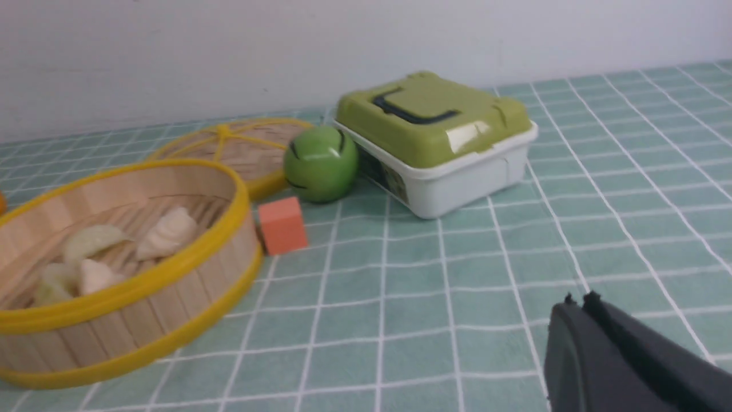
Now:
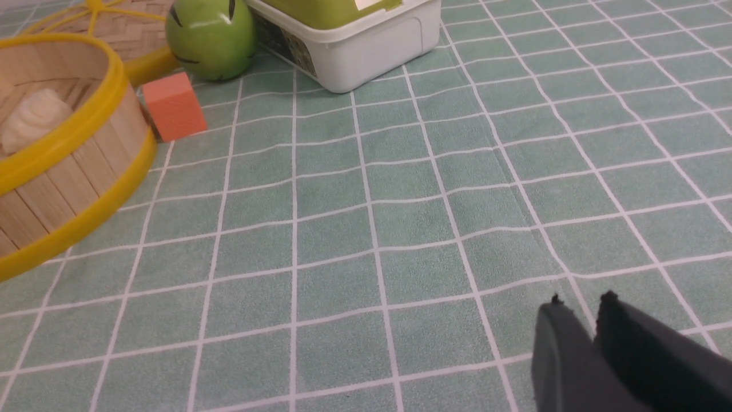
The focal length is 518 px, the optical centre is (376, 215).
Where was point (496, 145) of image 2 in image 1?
[579, 279]
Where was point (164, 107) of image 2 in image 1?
[276, 227]
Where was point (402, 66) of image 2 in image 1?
[488, 197]
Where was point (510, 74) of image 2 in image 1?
[594, 211]
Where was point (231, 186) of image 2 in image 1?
[325, 301]
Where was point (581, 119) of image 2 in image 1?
[664, 260]
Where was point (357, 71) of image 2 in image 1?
[446, 202]
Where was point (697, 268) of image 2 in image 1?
out of view
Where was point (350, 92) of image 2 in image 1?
[437, 219]
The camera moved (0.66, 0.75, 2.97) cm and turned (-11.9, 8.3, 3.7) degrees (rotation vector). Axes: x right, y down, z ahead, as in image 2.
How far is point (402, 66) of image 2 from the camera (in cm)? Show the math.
Match in image 1: (488, 197)
Lens distortion: small
Without the rotation = (488, 197) rotated by (11.9, -8.3, -3.7) degrees = (408, 83)
Disparity in y = 83 − 66 = 17 px
Pixels from centre = 83 − 215 = -132 px
Depth = (focal length × move down − pixels from centre × move ahead) / disparity = (518 × 0.75 − (-132) × 2.97) / 17 = (388.5 − (-392.04)) / 17 = 780.54 / 17 = 45.9 cm
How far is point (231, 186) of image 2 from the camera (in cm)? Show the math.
Match in image 1: (325, 301)
Lens distortion: small
Without the rotation = (325, 301) rotated by (11.9, -8.3, -3.7) degrees = (251, 199)
Disparity in x = 251 − 231 = 20 px
Pixels from centre = 251 − 376 = -125 px
Depth = (focal length × move right − pixels from centre × move ahead) / disparity = (518 × 0.66 − (-125) × 2.97) / 20 = (341.88 − (-371.25)) / 20 = 713.13 / 20 = 35.7 cm
